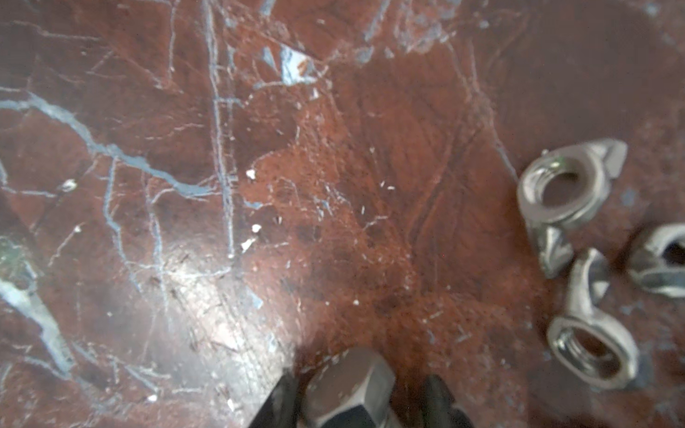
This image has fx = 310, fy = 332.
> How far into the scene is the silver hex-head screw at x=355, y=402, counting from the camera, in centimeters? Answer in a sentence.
The z-distance from the camera to the silver hex-head screw at x=355, y=402 is 7.4 centimeters.
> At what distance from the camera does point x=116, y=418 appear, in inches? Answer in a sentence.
Measured from the camera, point x=116, y=418 is 4.2 inches away.
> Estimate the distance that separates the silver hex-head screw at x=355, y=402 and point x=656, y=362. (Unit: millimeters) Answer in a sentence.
The distance of the silver hex-head screw at x=355, y=402 from point x=656, y=362 is about 92 millimeters.
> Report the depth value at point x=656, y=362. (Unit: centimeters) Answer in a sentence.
The distance from the camera to point x=656, y=362 is 9.0 centimeters.
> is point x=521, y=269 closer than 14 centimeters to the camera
yep
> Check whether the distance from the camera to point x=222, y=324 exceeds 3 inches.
yep
